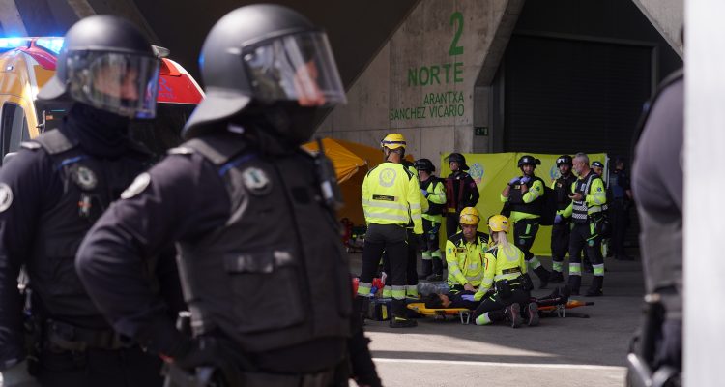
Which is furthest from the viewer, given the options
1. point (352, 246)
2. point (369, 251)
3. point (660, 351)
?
point (352, 246)

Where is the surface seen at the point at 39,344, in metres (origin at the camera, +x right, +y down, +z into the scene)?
(-1.14, 0.53, 3.72)

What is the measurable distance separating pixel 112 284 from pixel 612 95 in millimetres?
20925

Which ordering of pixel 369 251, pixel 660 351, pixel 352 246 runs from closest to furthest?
pixel 660 351, pixel 369 251, pixel 352 246

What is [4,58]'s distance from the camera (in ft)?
28.1

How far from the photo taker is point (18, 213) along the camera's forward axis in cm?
361

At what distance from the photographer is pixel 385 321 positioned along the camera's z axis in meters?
10.8

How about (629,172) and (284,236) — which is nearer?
(284,236)

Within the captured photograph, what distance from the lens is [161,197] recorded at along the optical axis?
284 centimetres

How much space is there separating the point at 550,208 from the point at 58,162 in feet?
36.4

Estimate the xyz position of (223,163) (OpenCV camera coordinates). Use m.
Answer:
(-0.38, -0.08, 2.93)

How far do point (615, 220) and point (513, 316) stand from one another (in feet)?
30.7

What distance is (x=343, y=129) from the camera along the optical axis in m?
23.7

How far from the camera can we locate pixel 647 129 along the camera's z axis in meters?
2.85

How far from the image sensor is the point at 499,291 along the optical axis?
34.1ft

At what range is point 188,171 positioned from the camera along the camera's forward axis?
2891 mm

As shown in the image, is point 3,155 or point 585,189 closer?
point 3,155

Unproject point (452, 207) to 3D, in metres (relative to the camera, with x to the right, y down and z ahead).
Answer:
(1.35, 0.21, 15.75)

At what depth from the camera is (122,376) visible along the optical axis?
3766 millimetres

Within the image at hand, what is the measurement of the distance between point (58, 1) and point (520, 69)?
9.46m

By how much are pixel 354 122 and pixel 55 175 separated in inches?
778

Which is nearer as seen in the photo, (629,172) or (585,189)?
(585,189)

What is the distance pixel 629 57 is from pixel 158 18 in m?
10.1
